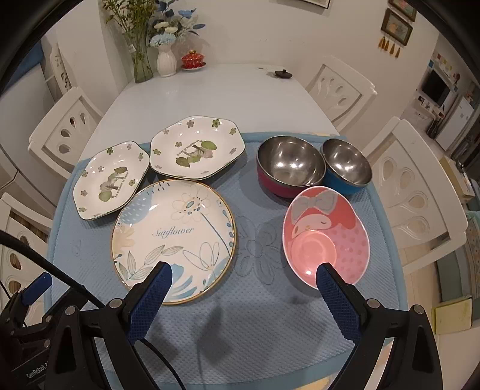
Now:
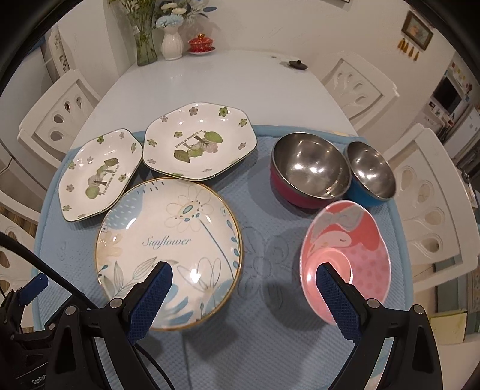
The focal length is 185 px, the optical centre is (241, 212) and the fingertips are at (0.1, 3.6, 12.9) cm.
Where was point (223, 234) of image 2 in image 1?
[220, 221]
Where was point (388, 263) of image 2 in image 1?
[365, 238]
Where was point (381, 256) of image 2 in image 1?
[359, 233]
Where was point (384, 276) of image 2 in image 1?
[364, 250]
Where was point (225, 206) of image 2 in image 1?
[220, 199]
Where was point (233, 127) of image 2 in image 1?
[225, 136]
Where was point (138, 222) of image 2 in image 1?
[147, 217]
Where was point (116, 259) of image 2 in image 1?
[129, 249]
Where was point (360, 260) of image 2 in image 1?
[341, 239]
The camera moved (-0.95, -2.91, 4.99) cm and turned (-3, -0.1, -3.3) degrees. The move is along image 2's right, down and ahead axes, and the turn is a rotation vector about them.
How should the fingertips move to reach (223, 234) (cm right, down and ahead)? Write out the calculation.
Match in image 1: (220, 221)
Lens distortion: small
Without the rotation = (220, 221) rotated by (3, 0.1, 3.3) degrees = (220, 210)
Parallax in y = 210 - 234 = -24 px
Pixels from centre = 210 - 212 = -2 px
Depth = (focal length * move down - pixels from centre * move ahead) / parallax = (185 * (-2.91) - (-2) * 4.99) / (-24) = (-538.35 - (-9.98)) / (-24) = -528.37 / (-24) = 22.0 cm
Right of the camera = (x - centre x) * depth / focal length = (223 - 241) * 22.0 / 185 = -2.1 cm
Down from the camera = (y - centre y) * depth / focal length = (234 - 212) * 22.0 / 185 = 2.6 cm
From the fingertips = (right, down, depth) - fingertips = (-2.1, 2.6, 22.0) - (0.1, 3.6, 12.9) = (-2.2, -1.0, 9.1) cm
If I closed now, would that point be between the fingertips? no
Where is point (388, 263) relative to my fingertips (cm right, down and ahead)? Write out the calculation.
Match in image 1: (365, 238)
Lens distortion: too large to triangulate
Estimated depth ~ 17.5 cm
Right of the camera ~ 18.8 cm
Down from the camera ~ 6.6 cm
From the fingertips = (right, down, depth) - fingertips = (18.8, 6.6, 17.5) - (0.1, 3.6, 12.9) = (18.7, 3.0, 4.6) cm
If I closed now, would that point be between the fingertips? no
